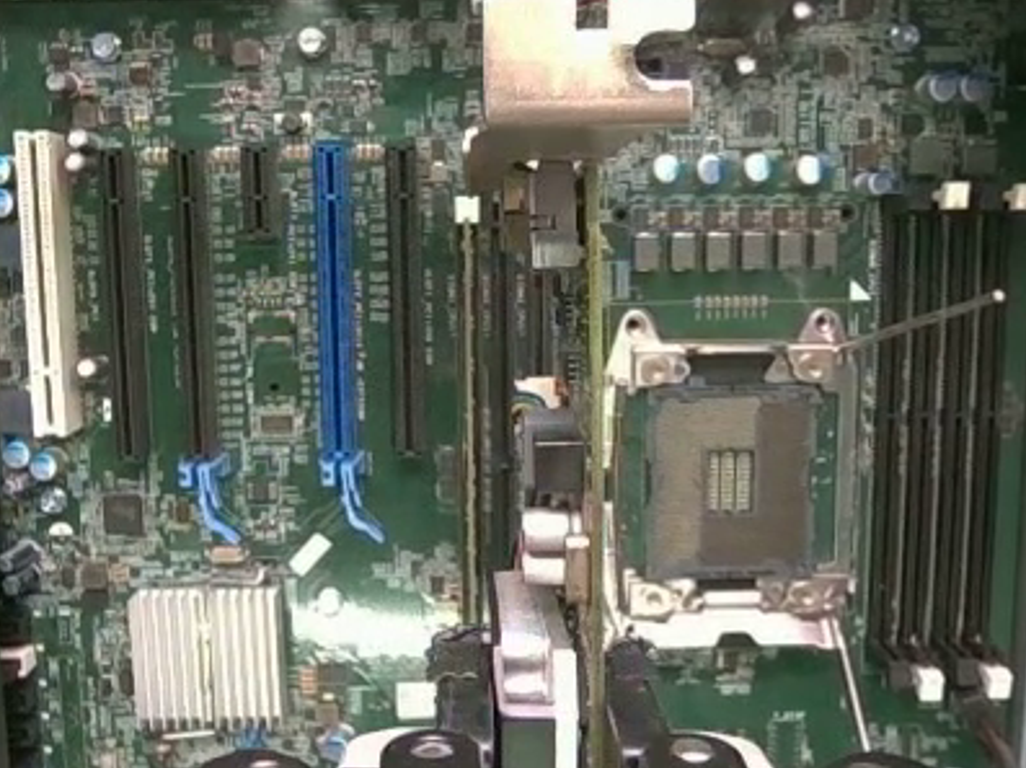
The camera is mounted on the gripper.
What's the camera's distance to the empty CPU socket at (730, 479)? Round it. 30 cm
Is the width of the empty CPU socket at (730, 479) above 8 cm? nope
